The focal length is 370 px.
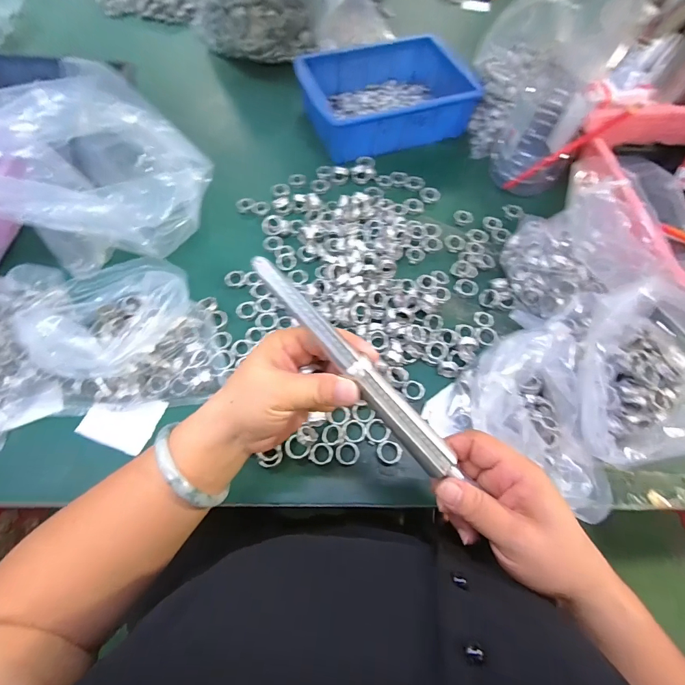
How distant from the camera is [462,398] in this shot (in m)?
0.371

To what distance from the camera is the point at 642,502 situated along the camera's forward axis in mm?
347

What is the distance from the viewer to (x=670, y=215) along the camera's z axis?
0.469m

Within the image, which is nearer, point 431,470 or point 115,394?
point 431,470

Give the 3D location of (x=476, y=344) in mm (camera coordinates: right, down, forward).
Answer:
(145, 2, 401)

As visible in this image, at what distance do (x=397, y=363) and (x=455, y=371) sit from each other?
63 millimetres

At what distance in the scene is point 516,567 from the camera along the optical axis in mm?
222

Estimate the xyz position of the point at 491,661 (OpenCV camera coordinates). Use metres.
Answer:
(0.068, 0.145, 0.167)

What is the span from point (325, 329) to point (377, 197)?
1.127ft

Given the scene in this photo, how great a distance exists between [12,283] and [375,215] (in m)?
0.420

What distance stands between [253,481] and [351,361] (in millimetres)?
191

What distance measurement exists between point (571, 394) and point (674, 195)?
1.125 feet

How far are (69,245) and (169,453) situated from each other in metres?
0.348

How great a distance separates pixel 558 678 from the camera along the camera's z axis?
169 mm

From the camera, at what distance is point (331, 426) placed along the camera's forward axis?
0.366 m

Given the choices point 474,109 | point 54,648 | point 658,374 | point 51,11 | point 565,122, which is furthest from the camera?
point 51,11

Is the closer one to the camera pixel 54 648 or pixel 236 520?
pixel 54 648

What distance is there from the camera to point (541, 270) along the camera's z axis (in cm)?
41.7

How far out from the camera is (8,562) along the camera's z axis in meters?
0.238

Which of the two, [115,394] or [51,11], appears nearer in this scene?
[115,394]

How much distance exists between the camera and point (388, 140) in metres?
0.549

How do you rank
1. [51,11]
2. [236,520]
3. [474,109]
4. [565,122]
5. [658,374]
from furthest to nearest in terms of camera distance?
[51,11]
[474,109]
[565,122]
[236,520]
[658,374]

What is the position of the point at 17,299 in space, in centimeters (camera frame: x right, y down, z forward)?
(-34.0, -4.4, 38.5)
